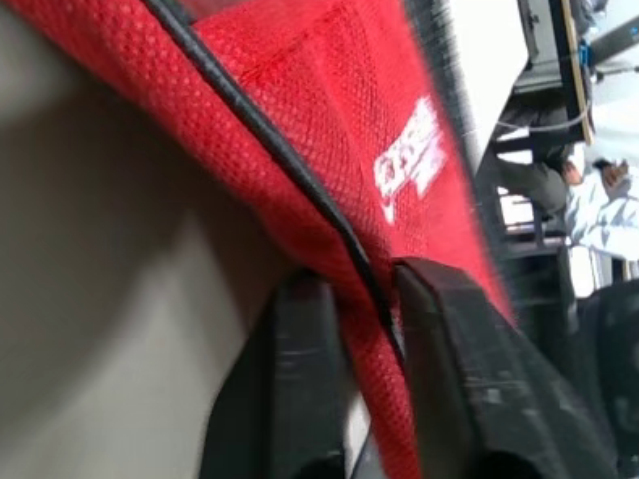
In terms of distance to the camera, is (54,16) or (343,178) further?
(343,178)

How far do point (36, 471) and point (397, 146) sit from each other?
8.9 centimetres

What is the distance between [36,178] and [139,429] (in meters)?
0.044

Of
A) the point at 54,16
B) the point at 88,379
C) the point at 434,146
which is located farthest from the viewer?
the point at 434,146

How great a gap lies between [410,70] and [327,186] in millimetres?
64

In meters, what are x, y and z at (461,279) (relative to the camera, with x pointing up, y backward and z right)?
(-0.005, -0.090, 0.020)

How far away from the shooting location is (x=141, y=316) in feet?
0.342

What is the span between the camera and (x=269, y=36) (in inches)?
3.79

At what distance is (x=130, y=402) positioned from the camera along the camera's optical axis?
10.2 cm

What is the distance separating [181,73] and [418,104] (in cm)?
8.3

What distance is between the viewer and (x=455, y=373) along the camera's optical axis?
70 millimetres

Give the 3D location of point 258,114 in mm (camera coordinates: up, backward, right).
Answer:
(16, -81, -8)

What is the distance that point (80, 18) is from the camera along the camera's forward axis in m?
0.072

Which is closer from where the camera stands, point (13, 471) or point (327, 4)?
point (13, 471)

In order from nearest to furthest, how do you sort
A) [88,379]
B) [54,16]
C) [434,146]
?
[54,16], [88,379], [434,146]

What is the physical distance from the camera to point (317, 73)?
10.3 cm

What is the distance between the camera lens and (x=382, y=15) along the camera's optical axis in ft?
0.440

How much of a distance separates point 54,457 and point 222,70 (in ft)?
0.194

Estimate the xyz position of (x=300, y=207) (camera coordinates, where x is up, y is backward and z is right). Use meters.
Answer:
(0.004, -0.089, -0.003)

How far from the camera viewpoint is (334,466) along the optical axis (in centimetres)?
6.4

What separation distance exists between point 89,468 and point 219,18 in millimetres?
68

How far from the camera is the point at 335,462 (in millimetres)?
64

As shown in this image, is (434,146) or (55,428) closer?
(55,428)
